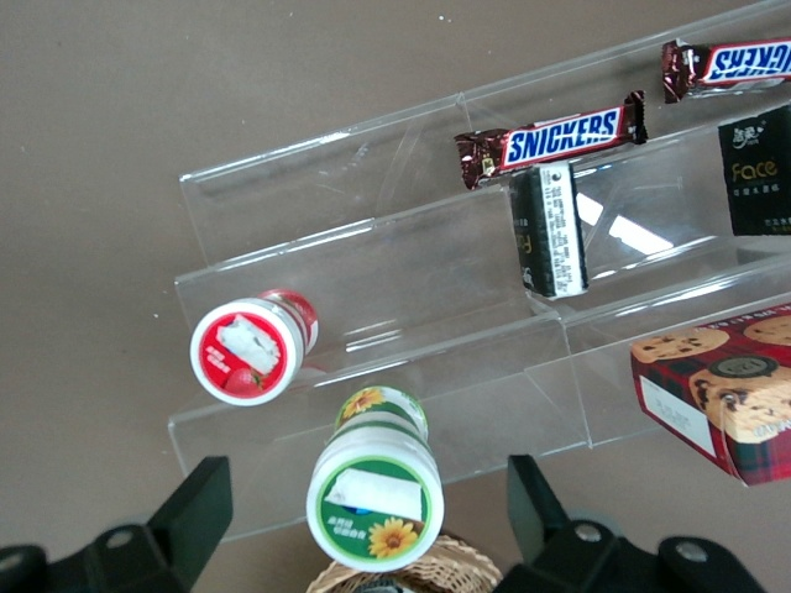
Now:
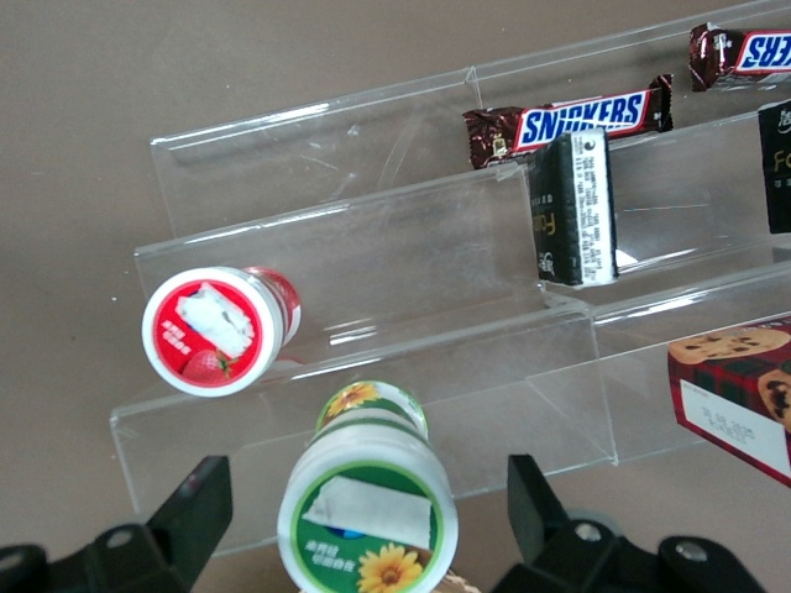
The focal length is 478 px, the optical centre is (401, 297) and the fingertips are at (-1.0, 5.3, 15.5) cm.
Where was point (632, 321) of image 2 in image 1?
[601, 325]
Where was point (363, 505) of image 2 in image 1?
[370, 490]
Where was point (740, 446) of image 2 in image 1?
[682, 431]
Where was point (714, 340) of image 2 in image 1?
[669, 340]
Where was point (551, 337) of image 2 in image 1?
[529, 343]
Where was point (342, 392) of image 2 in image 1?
[355, 396]
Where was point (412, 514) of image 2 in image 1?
[407, 495]
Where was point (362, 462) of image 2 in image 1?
[368, 458]
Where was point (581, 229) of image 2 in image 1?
[552, 248]
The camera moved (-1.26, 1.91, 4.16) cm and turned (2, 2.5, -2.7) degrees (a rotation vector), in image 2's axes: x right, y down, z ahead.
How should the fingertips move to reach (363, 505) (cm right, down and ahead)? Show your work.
In image 1: (370, 490)
Lens distortion: small
Corrected for the turn = (370, 490) rotated by (-2, -2.5, 2.7) degrees = (339, 508)
Disparity in x = 339 - 363 = -24 px
Pixels from centre = 339 - 401 = -62 px
Depth = (focal length * move right - pixels from centre * move ahead) / disparity = (478 * (-1.26) - (-62) * 4.16) / (-24) = (-602.28 - (-257.92)) / (-24) = -344.36 / (-24) = 14.3 cm
Right of the camera = (x - centre x) * depth / focal length = (363 - 401) * 14.3 / 478 = -1.1 cm
Down from the camera = (y - centre y) * depth / focal length = (505 - 297) * 14.3 / 478 = 6.2 cm
Offset = (right, down, depth) - fingertips = (-1.1, 6.2, 14.3) - (-1.0, 5.3, 15.5) = (-0.1, 0.9, -1.2) cm
Is that point where the fingertips would close? yes
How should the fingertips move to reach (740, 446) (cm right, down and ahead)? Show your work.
In image 1: (682, 431)
Lens distortion: small
Corrected for the turn = (682, 431) rotated by (-2, -2.5, 2.7) degrees = (651, 458)
Disparity in x = 651 - 740 = -89 px
Pixels from centre = 651 - 401 = 250 px
Depth = (focal length * move right - pixels from centre * move ahead) / disparity = (478 * (-1.26) - 250 * 4.16) / (-89) = (-602.28 - 1040) / (-89) = -1642.28 / (-89) = 18.5 cm
Right of the camera ≈ 13.4 cm
Down from the camera ≈ 5.8 cm
Offset = (right, down, depth) - fingertips = (13.4, 5.8, 18.5) - (-1.0, 5.3, 15.5) = (14.4, 0.5, 3.0) cm
Is that point where the fingertips would close? no
